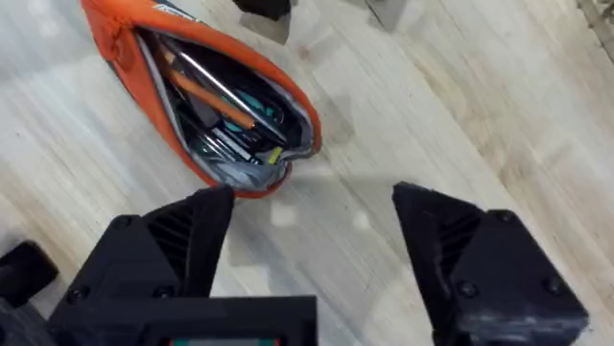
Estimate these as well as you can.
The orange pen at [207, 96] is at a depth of 12.3 inches.
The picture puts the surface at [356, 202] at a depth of 14.4 inches.
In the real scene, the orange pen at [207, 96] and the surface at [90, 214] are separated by 6.7 inches, point to point.
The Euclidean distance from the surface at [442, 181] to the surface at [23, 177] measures 16.5 inches.
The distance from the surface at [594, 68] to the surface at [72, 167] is 21.9 inches.
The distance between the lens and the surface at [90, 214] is 13.6 inches.
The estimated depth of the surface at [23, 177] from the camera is 13.4 inches.
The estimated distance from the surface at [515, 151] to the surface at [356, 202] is 7.2 inches.
